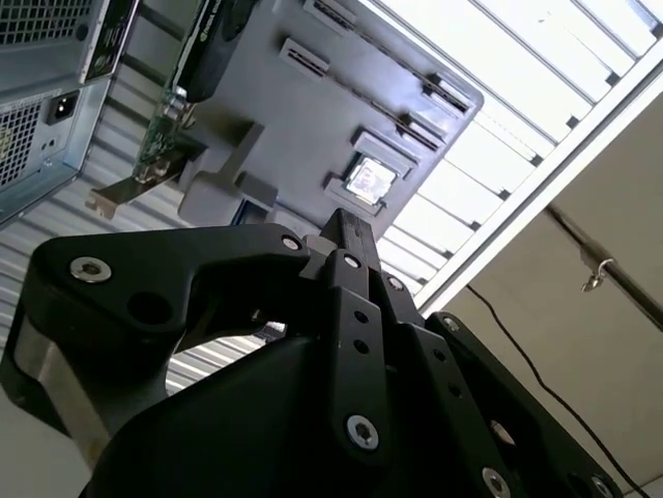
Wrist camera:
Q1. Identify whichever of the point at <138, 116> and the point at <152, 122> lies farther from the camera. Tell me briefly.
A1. The point at <138, 116> is farther.

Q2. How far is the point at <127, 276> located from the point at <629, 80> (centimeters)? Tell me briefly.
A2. My estimate is 40.3 cm.

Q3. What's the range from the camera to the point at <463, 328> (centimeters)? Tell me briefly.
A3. Around 11.9 cm.

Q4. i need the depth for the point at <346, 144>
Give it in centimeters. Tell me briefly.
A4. I'd say 34.7 cm.

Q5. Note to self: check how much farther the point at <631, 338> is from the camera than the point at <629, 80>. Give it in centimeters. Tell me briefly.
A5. Around 121.0 cm, I think.

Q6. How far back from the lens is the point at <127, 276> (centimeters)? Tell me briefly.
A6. The camera is 7.2 cm from the point at <127, 276>.

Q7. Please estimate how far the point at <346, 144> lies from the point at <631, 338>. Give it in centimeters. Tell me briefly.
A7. 169.6 cm or so.

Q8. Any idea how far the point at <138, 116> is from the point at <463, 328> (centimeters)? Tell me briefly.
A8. About 33.0 cm, straight-line.

